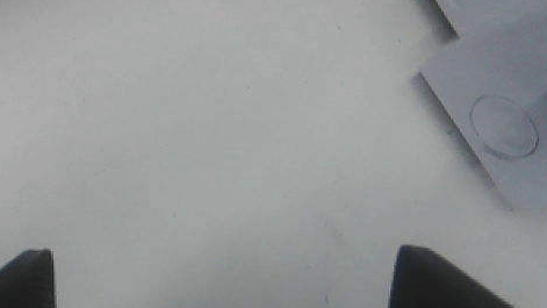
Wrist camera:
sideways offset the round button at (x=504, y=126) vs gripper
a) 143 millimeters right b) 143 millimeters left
a) 143 millimeters right
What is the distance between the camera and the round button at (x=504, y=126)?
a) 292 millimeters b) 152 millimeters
a) 292 millimeters
